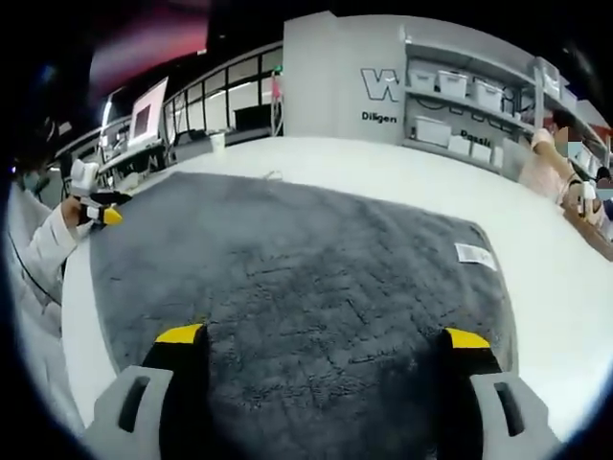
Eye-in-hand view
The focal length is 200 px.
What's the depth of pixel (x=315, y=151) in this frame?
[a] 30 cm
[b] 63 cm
b

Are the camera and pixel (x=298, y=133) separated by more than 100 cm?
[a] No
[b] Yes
b

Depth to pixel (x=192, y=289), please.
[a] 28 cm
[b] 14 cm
b

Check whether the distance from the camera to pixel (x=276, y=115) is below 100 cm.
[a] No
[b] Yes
a

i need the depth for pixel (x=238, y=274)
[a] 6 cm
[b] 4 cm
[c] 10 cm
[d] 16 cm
d

